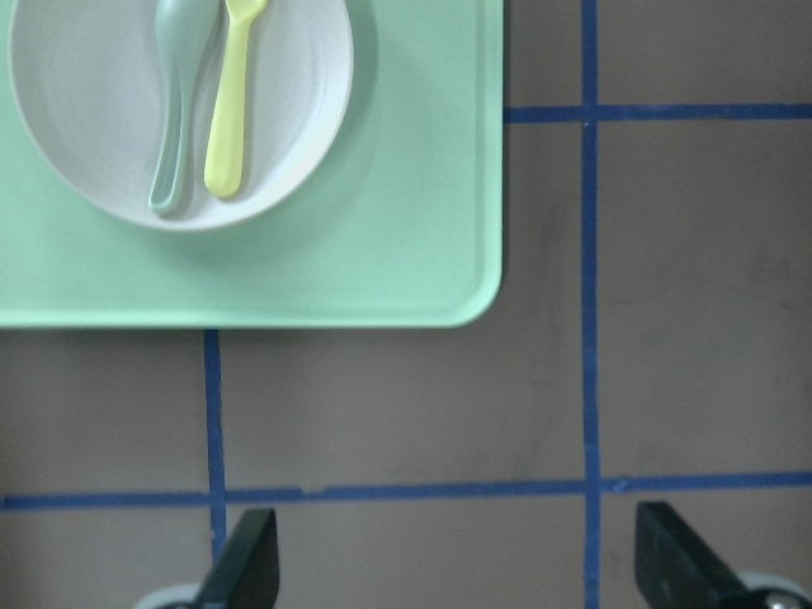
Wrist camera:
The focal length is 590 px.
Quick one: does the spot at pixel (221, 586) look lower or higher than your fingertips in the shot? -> lower
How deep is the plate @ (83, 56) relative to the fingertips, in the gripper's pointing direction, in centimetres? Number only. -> 21.7
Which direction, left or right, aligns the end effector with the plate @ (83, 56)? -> left
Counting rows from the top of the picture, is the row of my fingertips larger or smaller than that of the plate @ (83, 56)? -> larger
